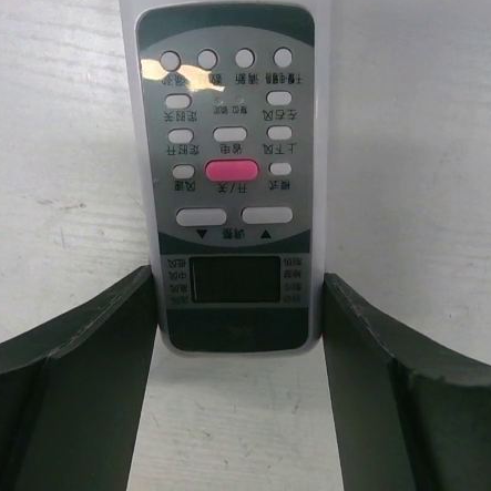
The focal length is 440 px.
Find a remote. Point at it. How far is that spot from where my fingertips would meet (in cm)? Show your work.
Where the fingertips would meet: at (239, 280), depth ≈ 14.9 cm
Remote: at (227, 37), depth ≈ 10.6 cm
Forward = object depth - fingertip depth = 10.6 - 14.9 = -4.3 cm
Right of the fingertips ≈ -0.1 cm
Down from the fingertips ≈ -6.4 cm
Distance = sqrt(forward^2 + right^2 + down^2) = sqrt((-4.3)^2 + (-0.1)^2 + (-6.4)^2) = 7.7 cm
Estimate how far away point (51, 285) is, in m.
0.153
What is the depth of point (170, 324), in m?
0.134
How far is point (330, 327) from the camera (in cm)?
12.5
